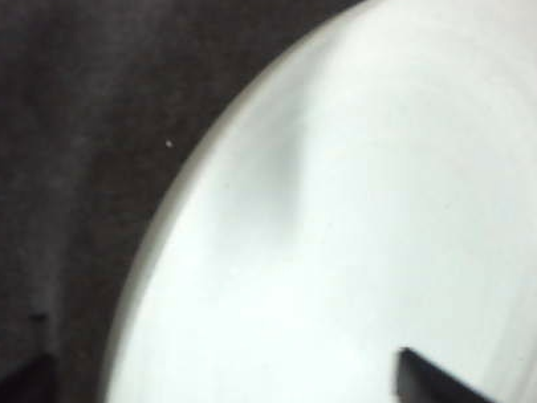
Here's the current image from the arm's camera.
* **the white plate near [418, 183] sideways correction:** 0.057 meters right
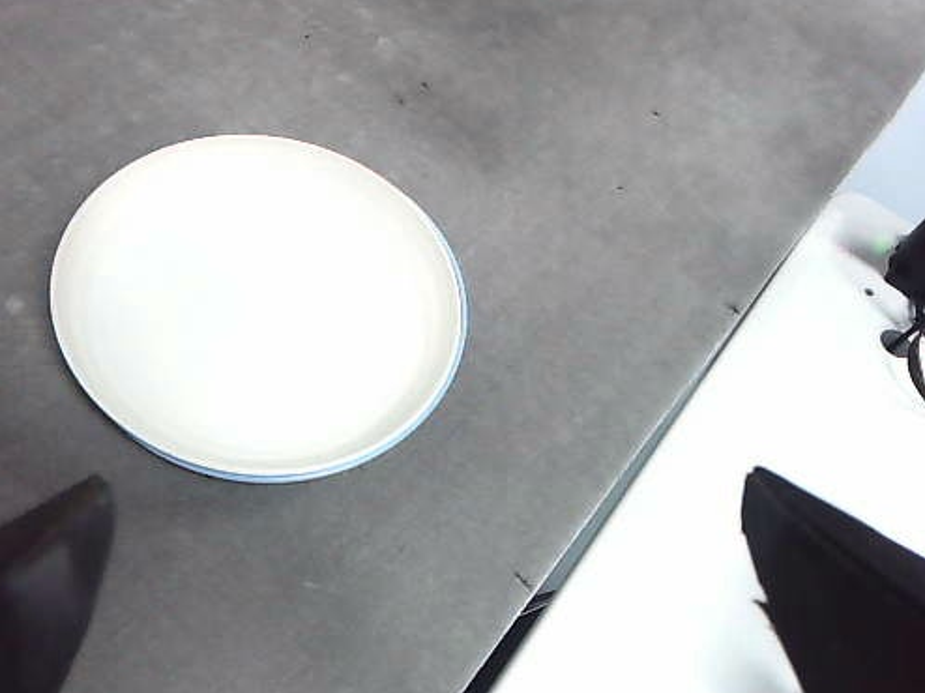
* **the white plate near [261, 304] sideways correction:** 0.093 meters left
